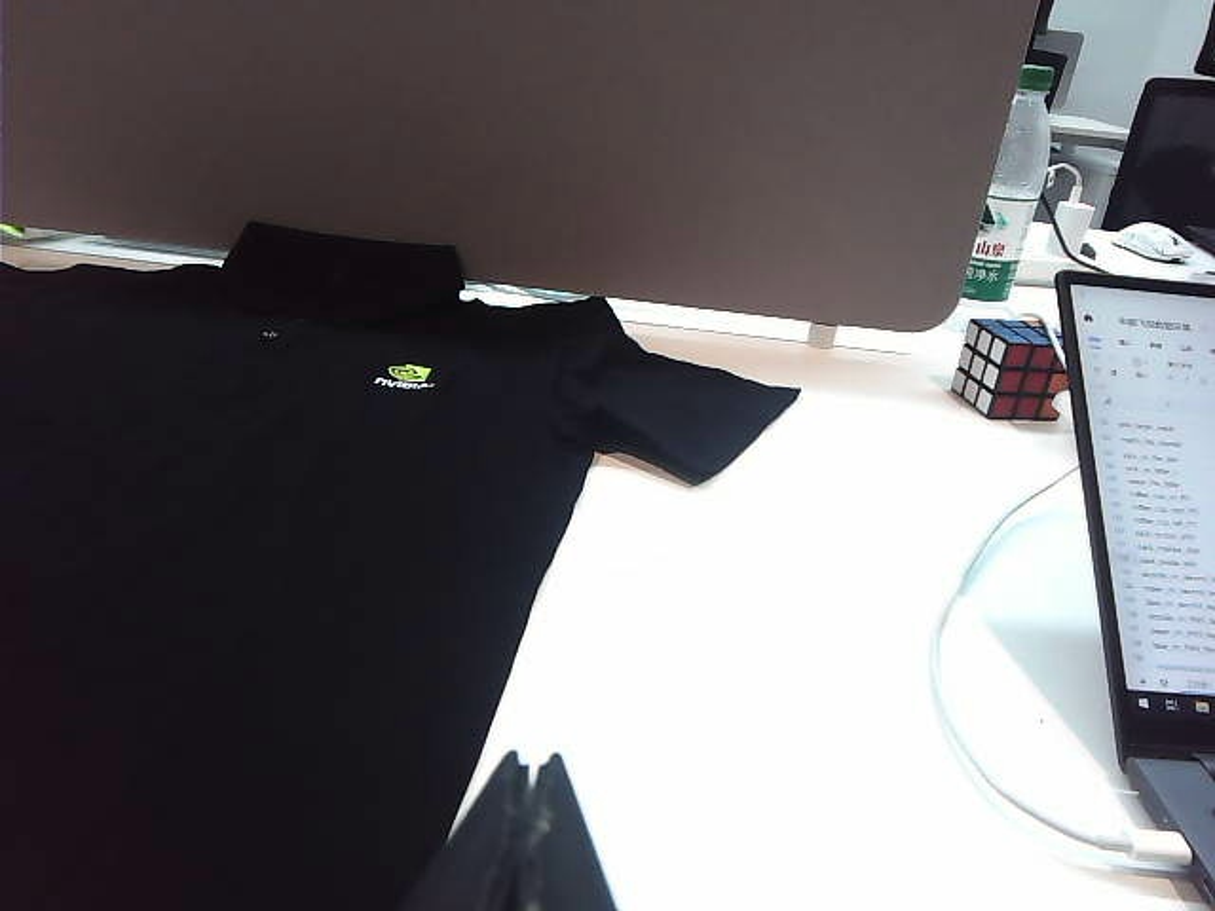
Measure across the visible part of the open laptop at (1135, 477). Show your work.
True size ≈ 21.7 cm
Edge pixels: (1135, 279), (1135, 786)
Size in the image = 786 - 279 = 507 px
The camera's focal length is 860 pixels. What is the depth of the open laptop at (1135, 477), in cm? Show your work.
Depth = focal length * true size / size in the image = 860 * 21.7 / 507 = 36.8 cm
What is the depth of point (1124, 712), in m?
0.326
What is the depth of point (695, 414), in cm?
58.6
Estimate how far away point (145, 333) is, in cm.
62.3
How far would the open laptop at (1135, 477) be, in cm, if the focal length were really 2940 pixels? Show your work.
Depth = focal length * true size / size in the image = 2940 * 21.7 / 507 = 125.8 cm
